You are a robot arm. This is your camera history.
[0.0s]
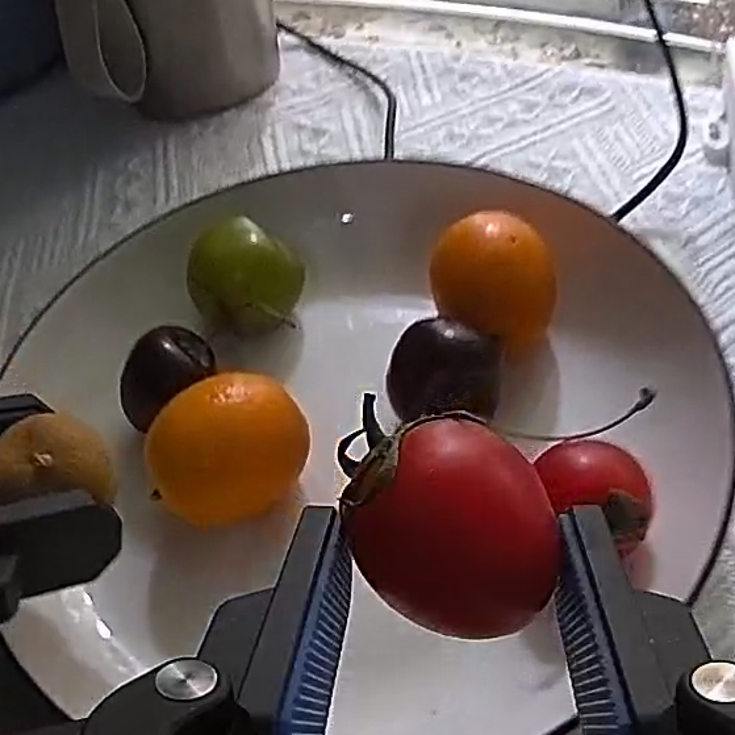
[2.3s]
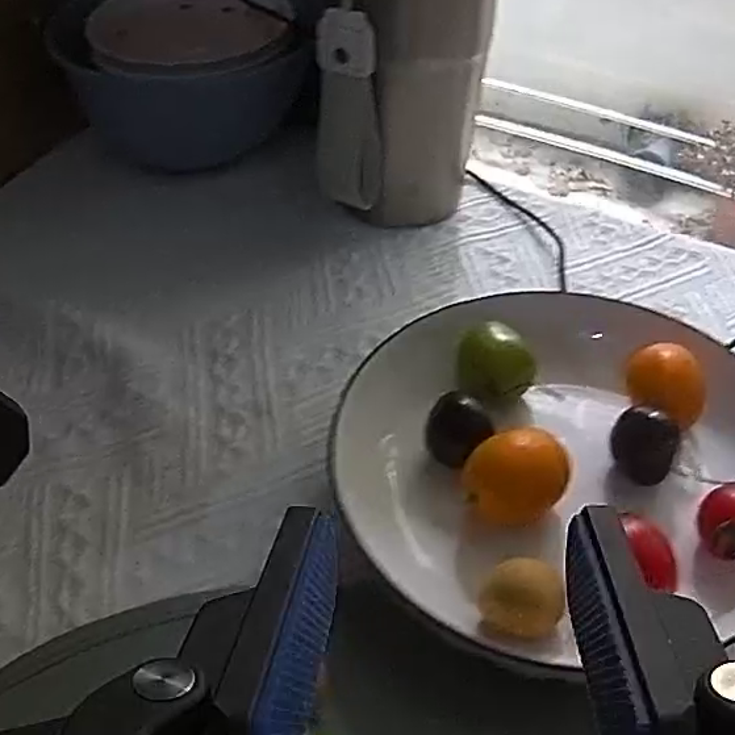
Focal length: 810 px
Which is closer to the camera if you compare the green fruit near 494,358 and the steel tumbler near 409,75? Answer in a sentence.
The green fruit near 494,358 and the steel tumbler near 409,75 differ in depth, and the closer of them is the green fruit.
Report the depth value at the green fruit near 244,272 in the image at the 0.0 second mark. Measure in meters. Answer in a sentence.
The green fruit near 244,272 in the image at the 0.0 second mark lies at roughly 0.207 m from the camera.
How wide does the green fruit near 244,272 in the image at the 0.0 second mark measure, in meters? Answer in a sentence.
Measured across, the green fruit near 244,272 in the image at the 0.0 second mark comes to 0.033 m.
